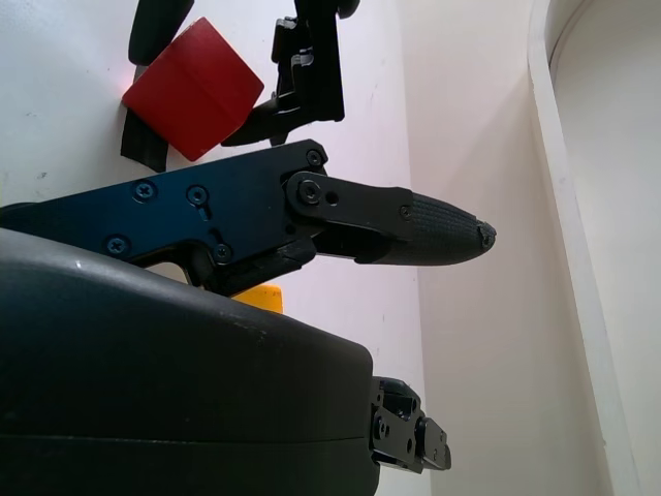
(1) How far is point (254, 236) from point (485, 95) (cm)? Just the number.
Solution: 74.4
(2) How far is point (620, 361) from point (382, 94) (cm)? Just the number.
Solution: 54.1
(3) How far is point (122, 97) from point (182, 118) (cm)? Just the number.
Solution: 3.5
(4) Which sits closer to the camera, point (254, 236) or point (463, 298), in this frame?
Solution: point (254, 236)
